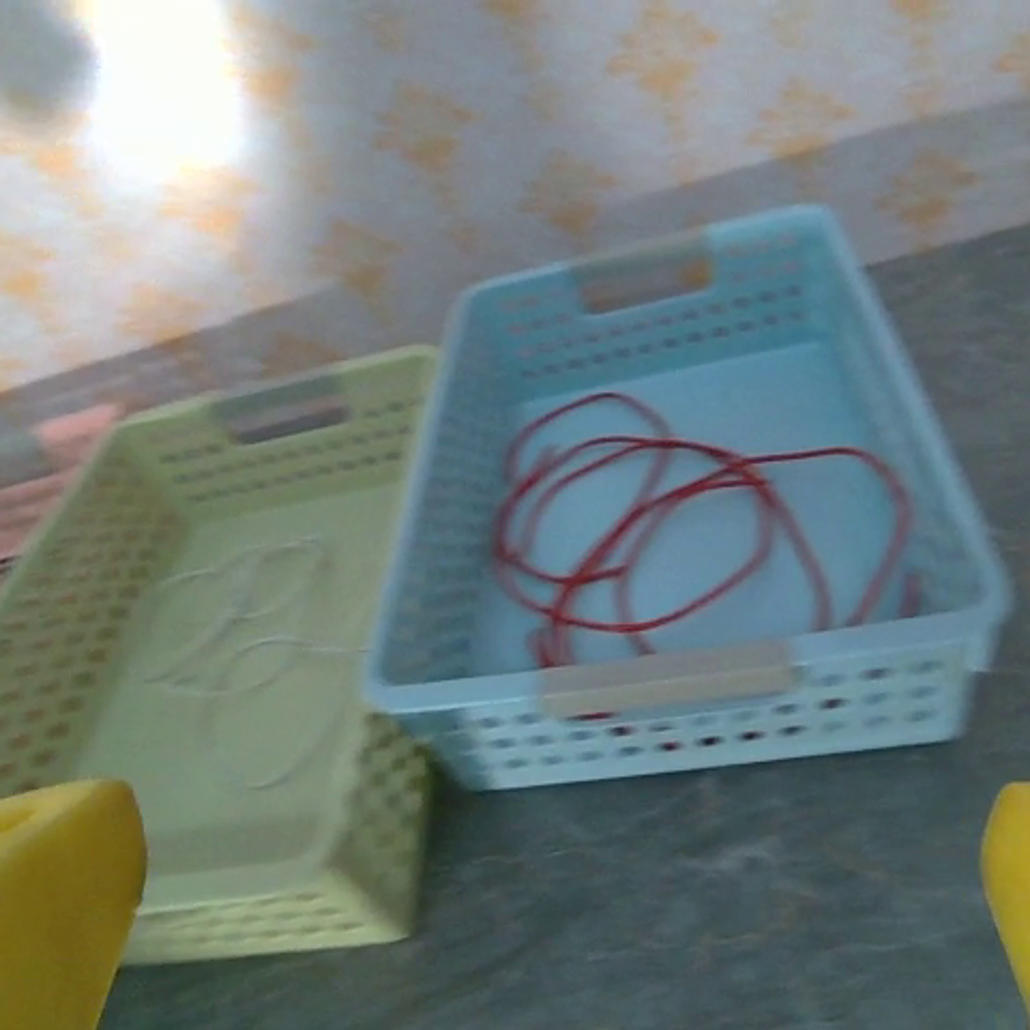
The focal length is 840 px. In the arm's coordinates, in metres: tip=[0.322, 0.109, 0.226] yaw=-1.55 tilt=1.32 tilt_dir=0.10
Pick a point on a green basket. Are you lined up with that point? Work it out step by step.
Green basket: at (299, 863)
Where the gripper would land if lowered vertically: below the picture
Error right in the picture ≈ -0.122 m
Error up in the picture ≈ 0.071 m
Picture right, in the arm's axes = (cos(yaw), sin(yaw)) = (cos(-1.55), sin(-1.55)) = (0.021, -1.000)
Picture up, in the arm's axes = (-sin(yaw), cos(yaw)) = (1.000, 0.021)
Move = error right × picture right + error up × picture up = -0.122 × (0.021, -1.000) + 0.071 × (1.000, 0.021) = (0.068, 0.123) m
New position = tip + move = (0.322, 0.109) + (0.068, 0.123) = (0.390, 0.232) m
Length of the move = √(0.068² + 0.123²) = 0.141 m
Lined up (within 0.02 m)? 0.141 ≥ 0.02, so no
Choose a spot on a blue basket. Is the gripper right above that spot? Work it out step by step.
Blue basket: at (747, 327)
Where the gripper would land if lowered vertically: below the picture
Error right in the picture ≈ 0.057 m
Error up in the picture ≈ 0.390 m
Picture right, in the arm's axes = (cos(yaw), sin(yaw)) = (cos(-1.55), sin(-1.55)) = (0.021, -1.000)
Picture up, in the arm's axes = (-sin(yaw), cos(yaw)) = (1.000, 0.021)
Move = error right × picture right + error up × picture up = 0.057 × (0.021, -1.000) + 0.390 × (1.000, 0.021) = (0.391, -0.049) m
New position = tip + move = (0.322, 0.109) + (0.391, -0.049) = (0.713, 0.060) m
Length of the move = √(0.391² + (-0.049)²) = 0.394 m
Lined up (within 0.02 m)? 0.394 ≥ 0.02, so no
